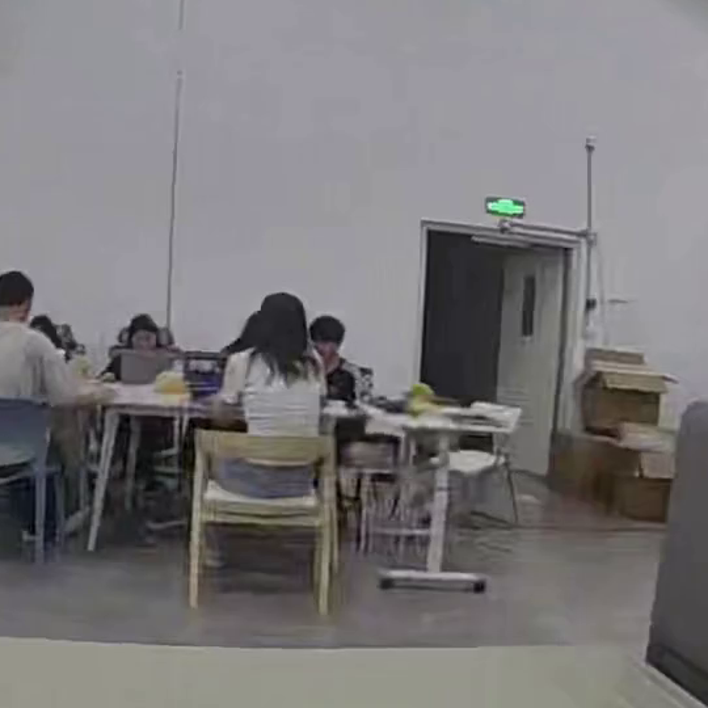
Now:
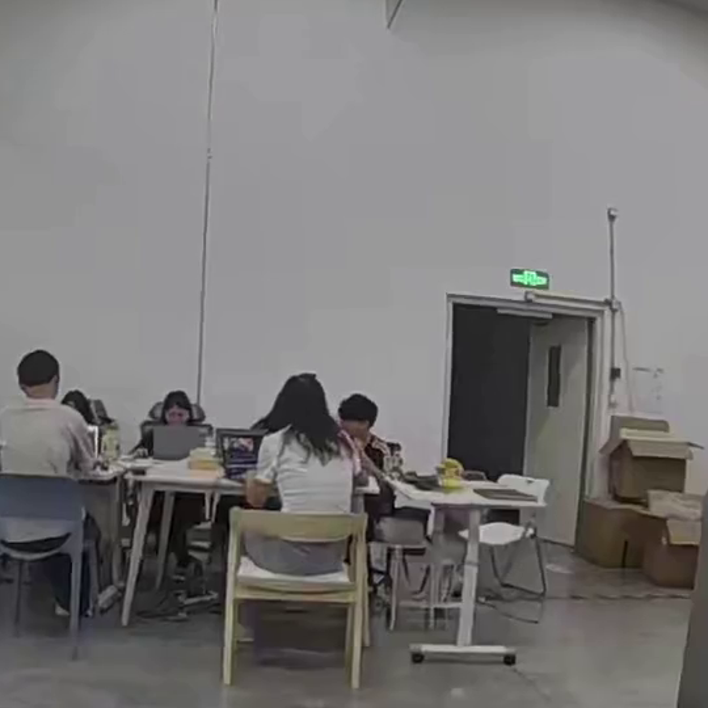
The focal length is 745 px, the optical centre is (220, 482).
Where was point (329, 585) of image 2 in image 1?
[297, 508]
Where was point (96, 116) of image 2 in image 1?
[64, 39]
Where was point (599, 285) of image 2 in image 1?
[576, 216]
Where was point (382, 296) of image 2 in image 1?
[354, 226]
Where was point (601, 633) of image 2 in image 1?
[572, 564]
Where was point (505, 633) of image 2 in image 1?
[475, 561]
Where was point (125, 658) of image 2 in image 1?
[90, 584]
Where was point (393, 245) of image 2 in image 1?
[367, 171]
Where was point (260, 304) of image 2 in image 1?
[230, 229]
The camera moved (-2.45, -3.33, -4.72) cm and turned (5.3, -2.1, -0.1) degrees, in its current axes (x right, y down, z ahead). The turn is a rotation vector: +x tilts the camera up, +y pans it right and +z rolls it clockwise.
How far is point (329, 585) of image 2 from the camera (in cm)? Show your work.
In image 1: (297, 508)
Lens distortion: small
With the camera's turn undone = (297, 508) rotated by (-5.3, 2.1, 0.1) degrees = (325, 578)
Parallax in y = 578 - 585 = -7 px, too small to triangulate
Depth by eye ~ 290.6 cm
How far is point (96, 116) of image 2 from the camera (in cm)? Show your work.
In image 1: (64, 39)
Lens distortion: too large to triangulate
Depth by eye ~ 571.1 cm
